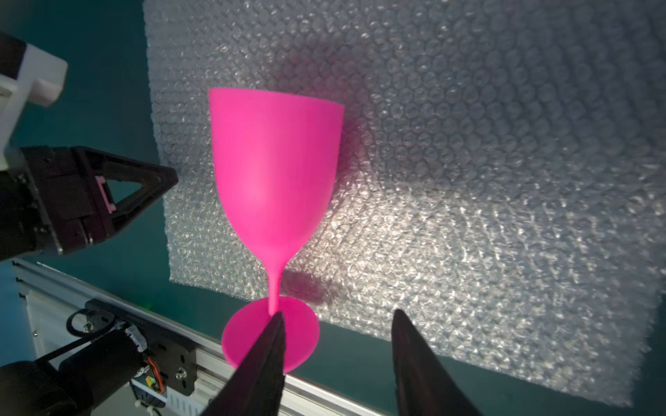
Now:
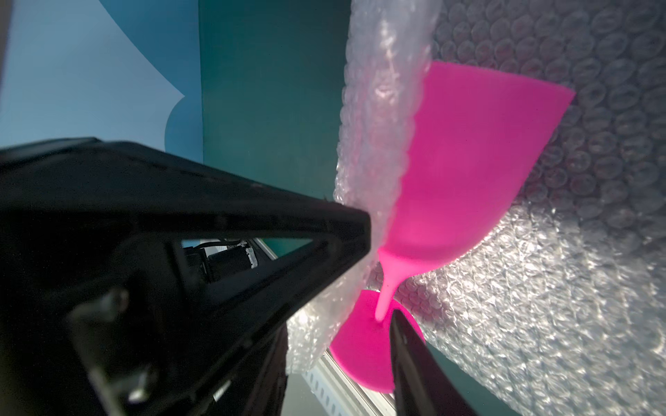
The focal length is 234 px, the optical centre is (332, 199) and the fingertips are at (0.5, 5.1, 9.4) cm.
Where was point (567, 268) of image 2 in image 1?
[413, 226]
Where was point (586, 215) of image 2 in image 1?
[414, 187]
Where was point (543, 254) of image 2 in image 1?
[399, 221]
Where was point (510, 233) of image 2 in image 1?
[378, 213]
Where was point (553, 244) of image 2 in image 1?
[402, 212]
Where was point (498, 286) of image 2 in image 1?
[380, 256]
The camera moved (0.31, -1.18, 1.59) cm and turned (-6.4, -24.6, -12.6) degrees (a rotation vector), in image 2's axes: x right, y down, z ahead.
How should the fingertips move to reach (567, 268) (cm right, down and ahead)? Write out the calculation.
Same point in image 1: (413, 226)
Lens distortion: small
Without the rotation = (413, 226) rotated by (6.4, 24.6, 12.6) degrees = (544, 239)
Parallax in y = 239 − 268 = -29 px
Pixels from centre = 239 − 199 = 40 px
Depth = (focal length × move down − pixels from centre × move ahead) ÷ parallax = (234 × (-1.18) − 40 × 1.59) ÷ (-29) = (-276.12 − 63.6) ÷ (-29) = -339.72 ÷ (-29) = 11.7 cm
Right of the camera ≈ 11.8 cm
Down from the camera ≈ 3.3 cm
From the fingertips = (right, down, depth) − fingertips = (11.8, 3.3, 11.7) − (0.5, 5.1, 9.4) = (11.3, -1.8, 2.3) cm
Between the fingers? no
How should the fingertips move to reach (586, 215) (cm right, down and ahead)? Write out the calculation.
Same point in image 1: (414, 187)
Lens distortion: small
Without the rotation = (414, 187) rotated by (6.4, 24.6, 12.6) degrees = (562, 190)
Parallax in y = 190 − 215 = -25 px
Pixels from centre = 190 − 199 = -9 px
Depth = (focal length × move down − pixels from centre × move ahead) ÷ parallax = (234 × (-1.18) − (-9) × 1.59) ÷ (-25) = (-276.12 − (-14.31)) ÷ (-25) = -261.81 ÷ (-25) = 10.5 cm
Right of the camera = (x − centre x) × depth ÷ focal length = (586 − 332) × 10.5 ÷ 234 = 11.4 cm
Down from the camera = (y − centre y) × depth ÷ focal length = (215 − 199) × 10.5 ÷ 234 = 0.7 cm
From the fingertips = (right, down, depth) − fingertips = (11.4, 0.7, 10.5) − (0.5, 5.1, 9.4) = (10.9, -4.4, 1.1) cm
Between the fingers? no
